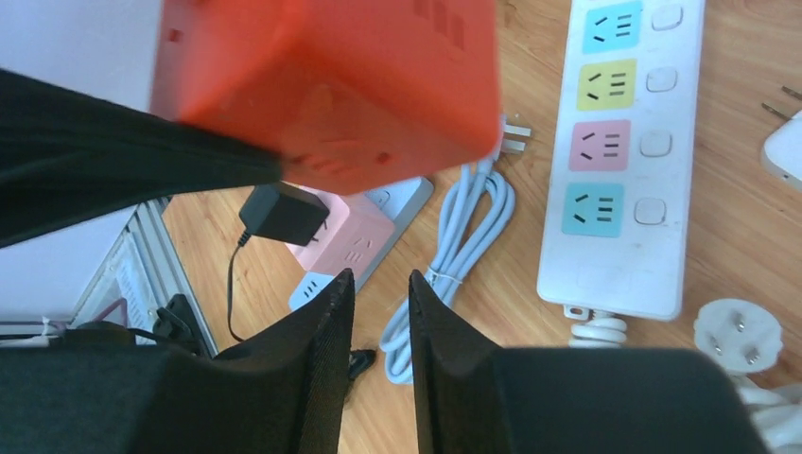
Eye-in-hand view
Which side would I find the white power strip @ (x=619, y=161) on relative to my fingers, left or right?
Right
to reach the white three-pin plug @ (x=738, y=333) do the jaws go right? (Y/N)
Y
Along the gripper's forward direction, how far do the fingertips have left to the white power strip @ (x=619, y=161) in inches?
4.4 in
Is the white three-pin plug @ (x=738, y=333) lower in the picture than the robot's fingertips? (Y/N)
Y
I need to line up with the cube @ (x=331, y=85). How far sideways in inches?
Left by 0.2 in
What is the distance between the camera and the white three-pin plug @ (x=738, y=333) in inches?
7.7 in
